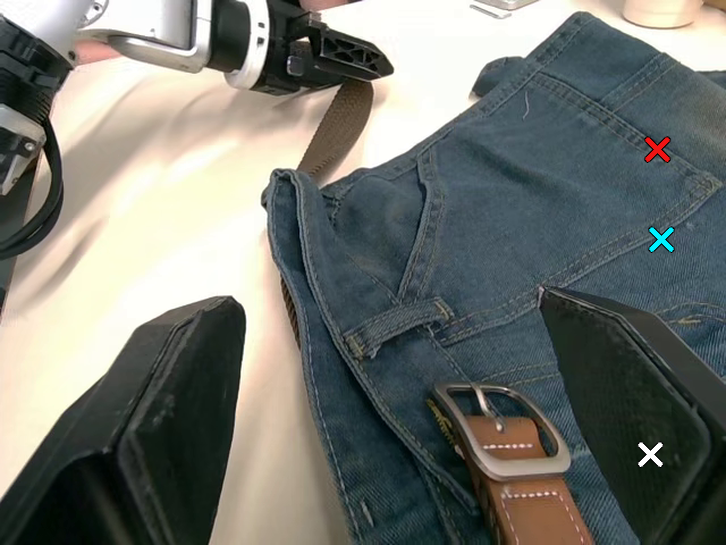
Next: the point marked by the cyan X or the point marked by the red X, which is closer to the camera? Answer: the point marked by the cyan X
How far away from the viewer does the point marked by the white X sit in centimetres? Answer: 6.4 centimetres
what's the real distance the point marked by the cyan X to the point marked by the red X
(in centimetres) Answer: 8.9 centimetres
